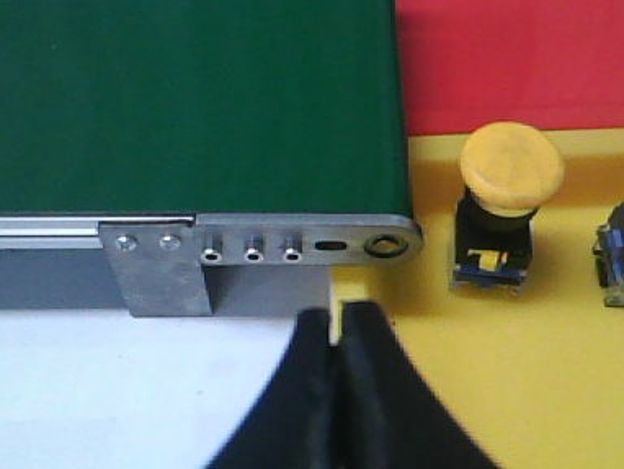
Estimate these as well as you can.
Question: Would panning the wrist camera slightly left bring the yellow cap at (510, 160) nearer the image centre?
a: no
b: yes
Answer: a

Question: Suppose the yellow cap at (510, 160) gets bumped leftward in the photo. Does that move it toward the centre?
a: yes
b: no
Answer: a

